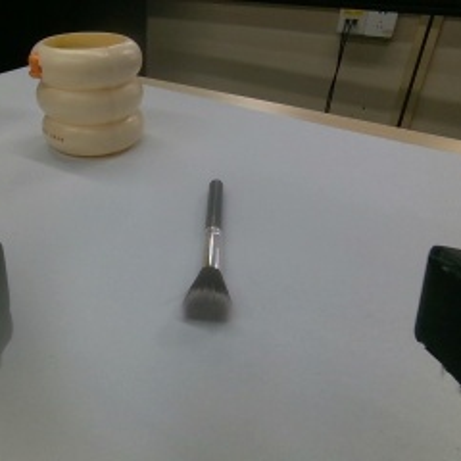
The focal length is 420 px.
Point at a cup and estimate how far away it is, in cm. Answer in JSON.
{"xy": [85, 62], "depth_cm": 35.1}
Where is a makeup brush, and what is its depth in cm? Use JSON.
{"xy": [206, 302], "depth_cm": 23.4}
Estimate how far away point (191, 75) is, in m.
1.75
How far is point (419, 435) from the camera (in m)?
0.17
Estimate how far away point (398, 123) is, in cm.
142.0
